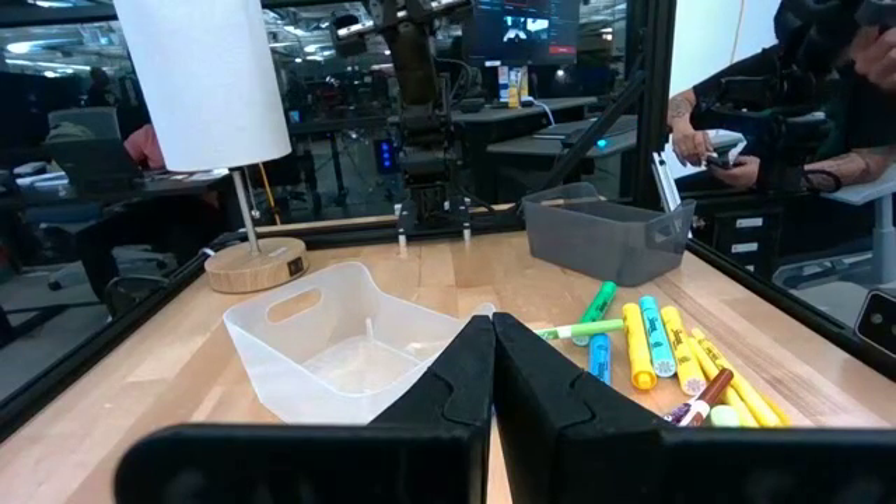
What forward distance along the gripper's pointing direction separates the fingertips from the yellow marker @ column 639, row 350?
~24.7 cm

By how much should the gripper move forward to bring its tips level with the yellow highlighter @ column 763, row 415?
~16.4 cm

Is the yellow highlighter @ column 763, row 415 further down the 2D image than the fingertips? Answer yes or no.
yes

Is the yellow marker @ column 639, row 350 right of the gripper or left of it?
right

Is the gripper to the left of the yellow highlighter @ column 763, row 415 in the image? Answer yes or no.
yes

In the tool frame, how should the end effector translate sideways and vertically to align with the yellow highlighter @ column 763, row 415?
20.9 cm to the right; 15.8 cm down

